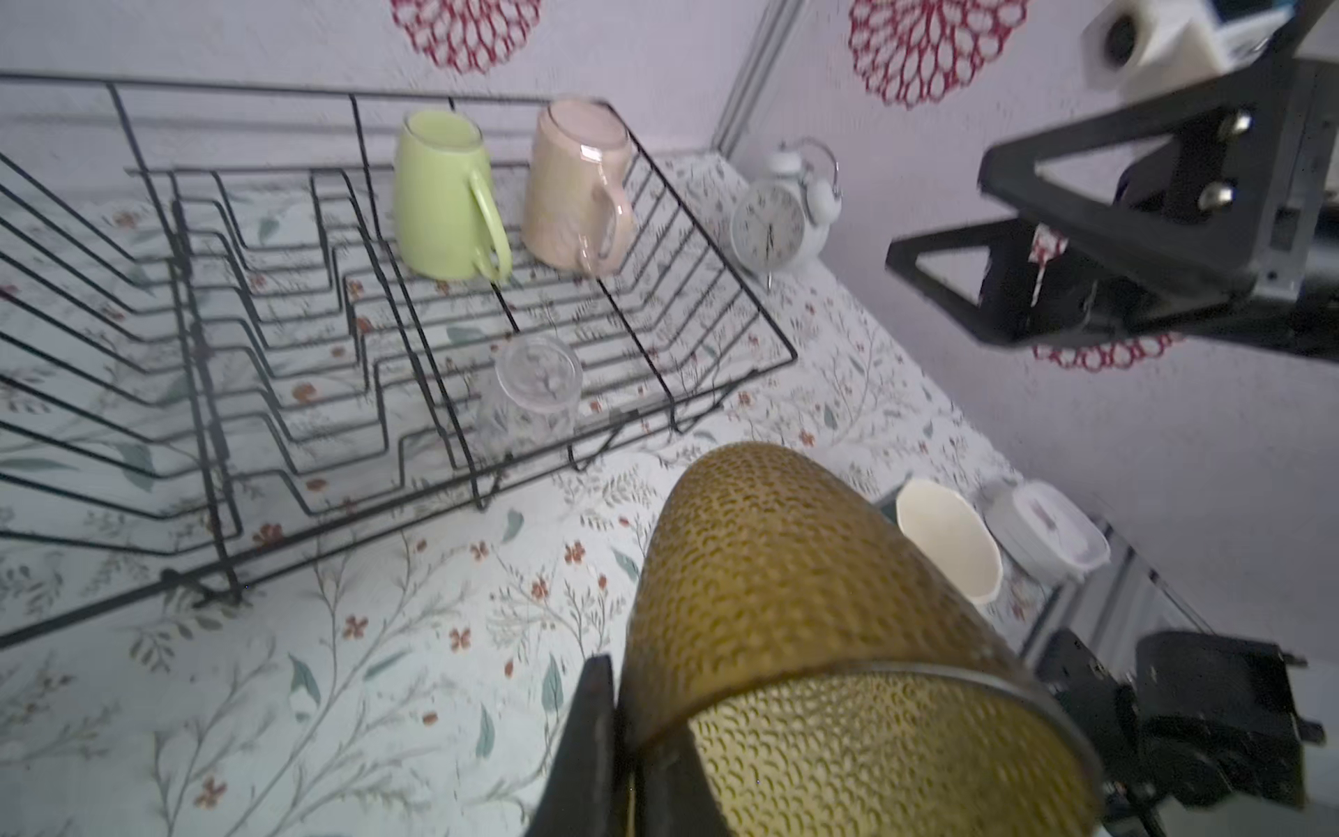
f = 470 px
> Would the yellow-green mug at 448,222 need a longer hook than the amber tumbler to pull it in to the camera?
Yes
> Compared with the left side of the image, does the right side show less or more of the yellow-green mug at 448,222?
Less
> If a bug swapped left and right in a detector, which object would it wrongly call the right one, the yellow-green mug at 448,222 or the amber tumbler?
The yellow-green mug
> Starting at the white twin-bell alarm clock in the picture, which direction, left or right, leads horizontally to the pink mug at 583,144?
Left
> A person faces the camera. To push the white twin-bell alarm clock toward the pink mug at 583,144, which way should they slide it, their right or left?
Right
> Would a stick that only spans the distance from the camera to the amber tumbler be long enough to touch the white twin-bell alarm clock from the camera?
No
